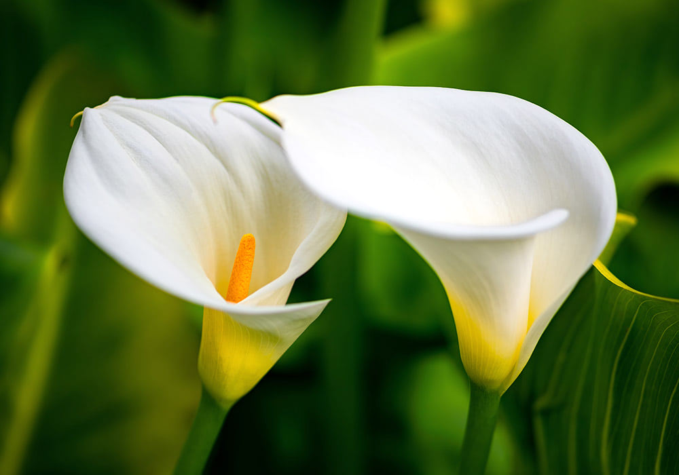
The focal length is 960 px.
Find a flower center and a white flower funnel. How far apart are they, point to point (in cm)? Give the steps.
Flower center: pixel (242, 270), depth ~ 36.5 cm
White flower funnel: pixel (465, 200), depth ~ 33.8 cm
Offset in the image plane ~ 8.6 cm
Depth offset = 36.5 - 33.8 = 2.7 cm
Total distance = sqrt(offset in the image plane**2 + depth offset**2) = sqrt(8.6**2 + 2.7**2) = 9.0 cm
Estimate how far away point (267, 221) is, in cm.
38.3
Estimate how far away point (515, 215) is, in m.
0.340
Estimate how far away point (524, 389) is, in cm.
45.0
